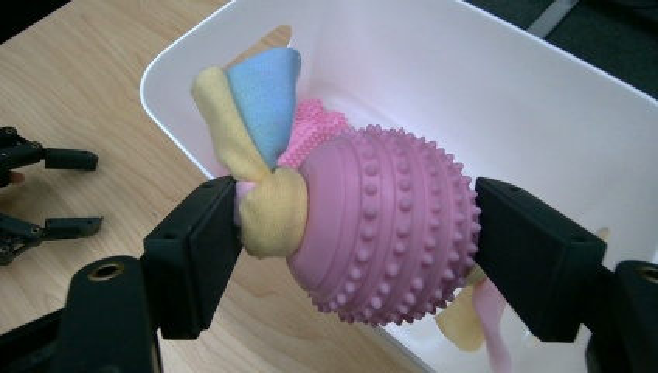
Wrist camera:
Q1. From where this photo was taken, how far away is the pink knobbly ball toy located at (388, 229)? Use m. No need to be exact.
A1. 0.08

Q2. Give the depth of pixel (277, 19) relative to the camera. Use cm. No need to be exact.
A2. 25

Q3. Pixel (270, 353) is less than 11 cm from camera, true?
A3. no

